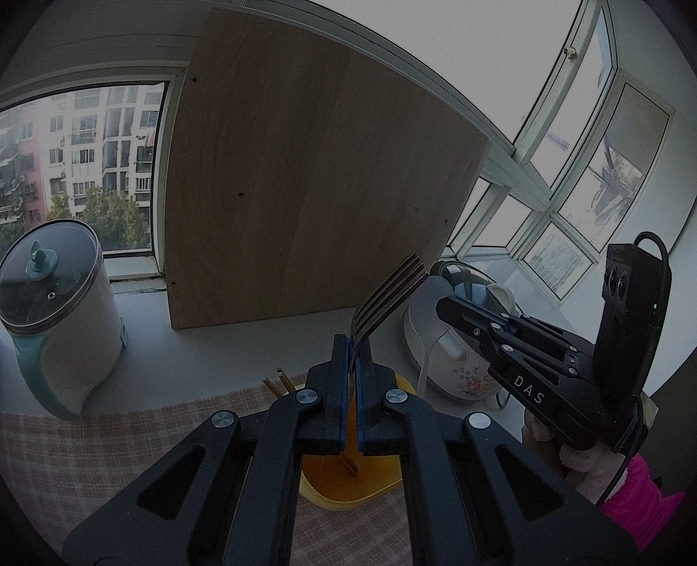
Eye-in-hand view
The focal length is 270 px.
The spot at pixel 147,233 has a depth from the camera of 34.8 cm.
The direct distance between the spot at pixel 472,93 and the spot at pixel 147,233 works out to 73.2 cm.
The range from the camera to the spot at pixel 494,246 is 127.5 cm.
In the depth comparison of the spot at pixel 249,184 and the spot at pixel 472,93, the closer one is the spot at pixel 249,184.
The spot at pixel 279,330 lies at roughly 41.6 cm from the camera.
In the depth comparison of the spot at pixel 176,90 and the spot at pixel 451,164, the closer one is the spot at pixel 176,90.
